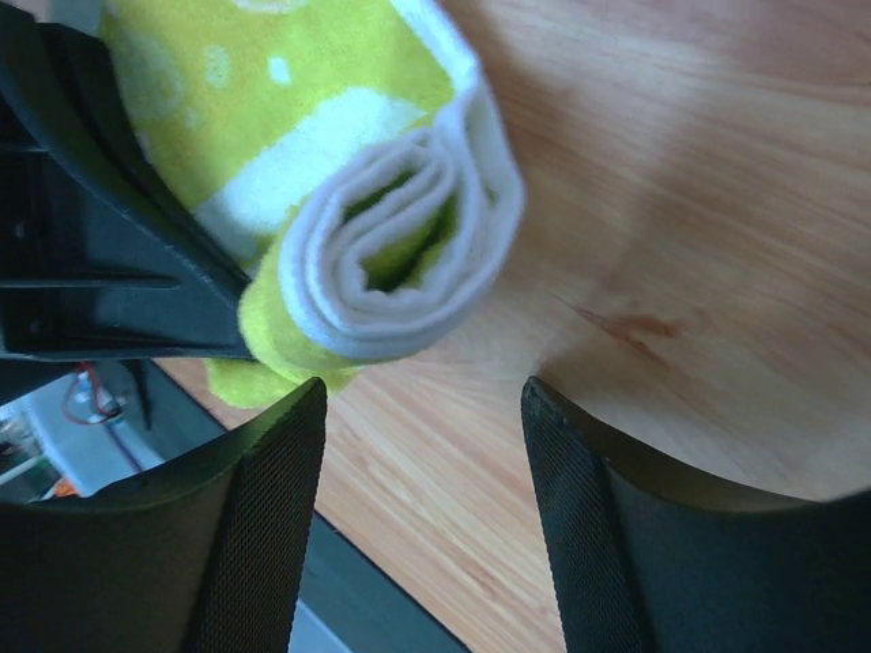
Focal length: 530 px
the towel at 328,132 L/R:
Left.
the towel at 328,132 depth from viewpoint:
14 centimeters.
